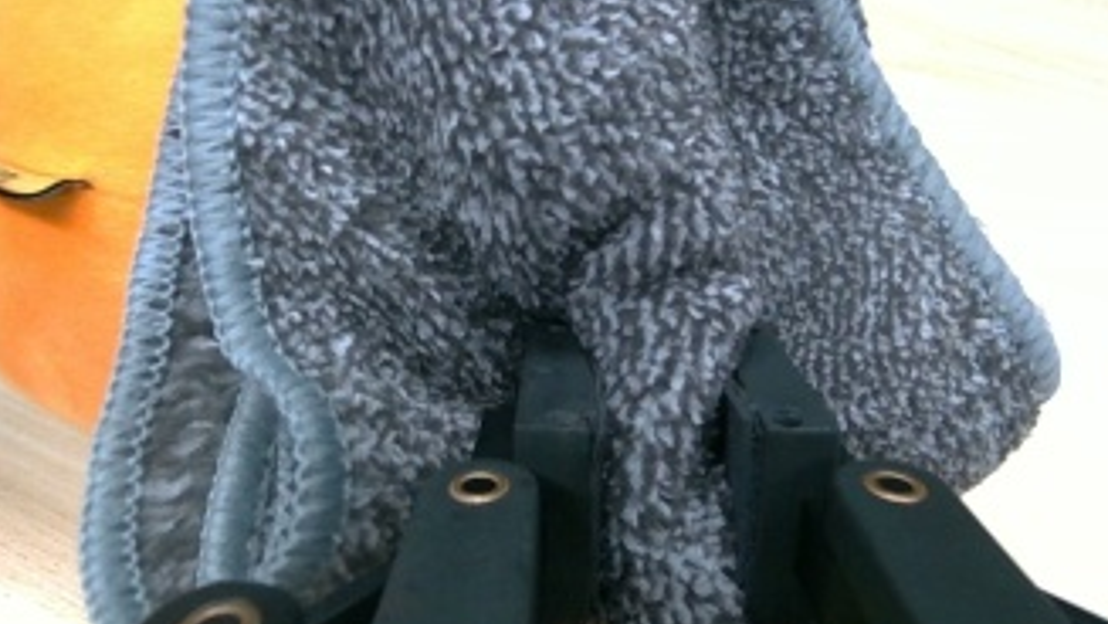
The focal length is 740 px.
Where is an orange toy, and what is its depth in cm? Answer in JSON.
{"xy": [38, 11], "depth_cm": 9.8}
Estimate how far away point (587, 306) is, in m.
0.09
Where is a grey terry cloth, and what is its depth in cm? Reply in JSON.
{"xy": [526, 113], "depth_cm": 8.2}
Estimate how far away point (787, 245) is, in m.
0.11
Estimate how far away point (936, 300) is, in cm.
10.8
